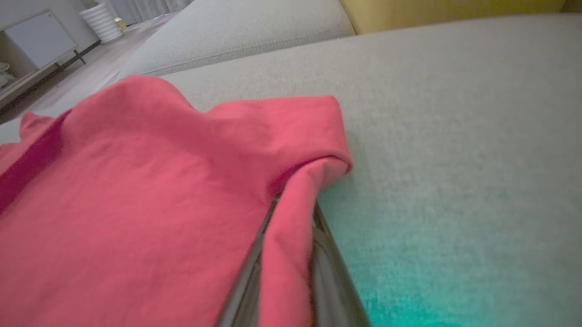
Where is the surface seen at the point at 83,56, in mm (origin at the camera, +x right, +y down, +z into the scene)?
(-2309, -1388, 2375)

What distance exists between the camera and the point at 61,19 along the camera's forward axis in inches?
86.08

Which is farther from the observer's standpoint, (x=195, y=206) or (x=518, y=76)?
(x=518, y=76)

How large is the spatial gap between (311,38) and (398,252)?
44.8 centimetres

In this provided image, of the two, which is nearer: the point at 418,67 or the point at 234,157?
the point at 234,157

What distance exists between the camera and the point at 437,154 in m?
0.117

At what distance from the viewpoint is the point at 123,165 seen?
0.110 metres

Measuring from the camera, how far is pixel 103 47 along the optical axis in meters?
2.486

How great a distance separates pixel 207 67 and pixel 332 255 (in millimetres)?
295

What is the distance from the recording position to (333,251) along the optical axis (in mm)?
69

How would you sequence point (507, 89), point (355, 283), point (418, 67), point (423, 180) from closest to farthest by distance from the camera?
point (355, 283), point (423, 180), point (507, 89), point (418, 67)

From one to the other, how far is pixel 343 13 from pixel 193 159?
1.719 ft

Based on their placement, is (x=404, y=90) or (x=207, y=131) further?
(x=404, y=90)

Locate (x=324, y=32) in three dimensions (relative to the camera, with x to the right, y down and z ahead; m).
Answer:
(0.062, -0.284, 0.423)

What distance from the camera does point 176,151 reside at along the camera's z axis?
0.111 meters

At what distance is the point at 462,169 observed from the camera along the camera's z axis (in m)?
0.109

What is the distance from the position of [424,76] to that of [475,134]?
0.068 m

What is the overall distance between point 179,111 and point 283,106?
0.050 meters

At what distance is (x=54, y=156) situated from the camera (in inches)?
4.66

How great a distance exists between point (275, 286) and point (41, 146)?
0.490ft

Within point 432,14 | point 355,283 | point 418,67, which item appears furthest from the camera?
point 432,14

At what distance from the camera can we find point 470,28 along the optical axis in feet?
0.756

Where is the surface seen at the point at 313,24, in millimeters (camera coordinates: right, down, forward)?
(42, -303, 427)
